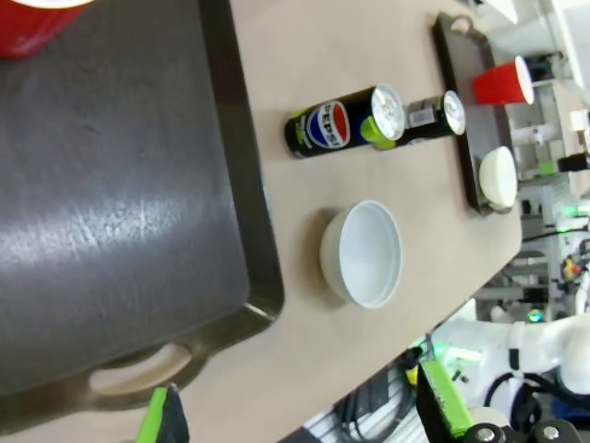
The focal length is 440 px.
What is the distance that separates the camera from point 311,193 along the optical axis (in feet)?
1.60

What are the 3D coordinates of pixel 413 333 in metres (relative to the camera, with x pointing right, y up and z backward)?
(0.178, -0.168, -0.627)

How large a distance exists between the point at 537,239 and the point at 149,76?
2.58m

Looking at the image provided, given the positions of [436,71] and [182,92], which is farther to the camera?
[436,71]

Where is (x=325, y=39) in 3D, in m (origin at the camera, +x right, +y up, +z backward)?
(0.039, 0.225, -0.510)

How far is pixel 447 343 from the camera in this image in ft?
3.30

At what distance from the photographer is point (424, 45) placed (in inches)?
27.45

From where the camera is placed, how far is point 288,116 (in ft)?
1.52

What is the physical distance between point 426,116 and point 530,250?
244.4 centimetres

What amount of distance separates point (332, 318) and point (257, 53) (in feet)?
1.02

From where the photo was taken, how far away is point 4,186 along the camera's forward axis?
25.4 cm

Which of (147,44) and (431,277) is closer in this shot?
(147,44)

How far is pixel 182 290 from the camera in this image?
1.189ft

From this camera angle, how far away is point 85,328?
29.3cm

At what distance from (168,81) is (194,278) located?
6.90 inches

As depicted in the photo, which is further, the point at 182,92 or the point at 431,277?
the point at 431,277

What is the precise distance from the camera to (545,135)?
1.95 metres

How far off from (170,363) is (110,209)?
5.41 inches

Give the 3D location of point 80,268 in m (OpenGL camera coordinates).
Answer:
(-0.158, -0.035, -0.295)

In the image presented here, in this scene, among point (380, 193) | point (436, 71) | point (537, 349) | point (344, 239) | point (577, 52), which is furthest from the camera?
point (577, 52)

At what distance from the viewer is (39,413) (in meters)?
0.25

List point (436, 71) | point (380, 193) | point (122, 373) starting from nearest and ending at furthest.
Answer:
point (122, 373) → point (380, 193) → point (436, 71)

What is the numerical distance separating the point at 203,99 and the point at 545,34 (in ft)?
15.06
